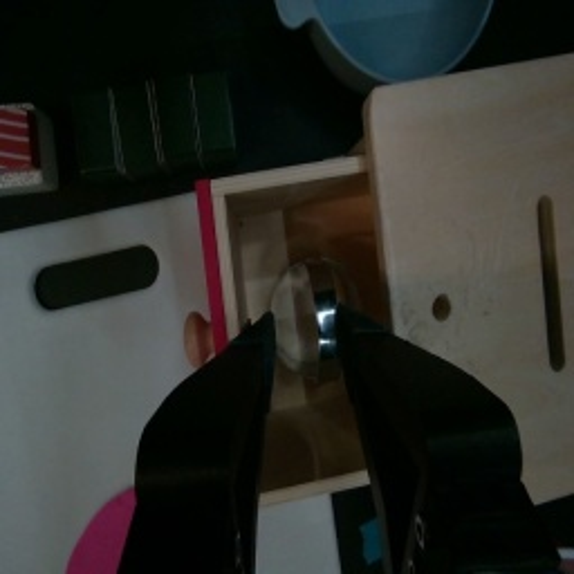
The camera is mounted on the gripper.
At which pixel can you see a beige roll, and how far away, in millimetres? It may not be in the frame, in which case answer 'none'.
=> none
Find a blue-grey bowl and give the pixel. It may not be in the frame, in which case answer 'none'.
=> (393, 28)
